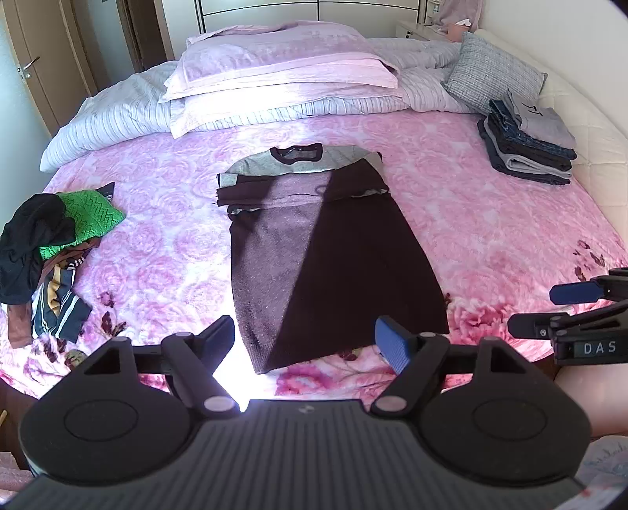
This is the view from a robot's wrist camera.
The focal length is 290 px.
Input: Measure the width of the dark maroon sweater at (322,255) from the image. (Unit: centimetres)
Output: Maybe 38.8cm.
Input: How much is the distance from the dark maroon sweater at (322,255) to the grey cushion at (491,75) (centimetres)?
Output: Just about 96.1cm.
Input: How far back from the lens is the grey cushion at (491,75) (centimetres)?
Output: 78.6cm or so.
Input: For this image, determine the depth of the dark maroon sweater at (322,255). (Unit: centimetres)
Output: About 57.5cm from the camera.
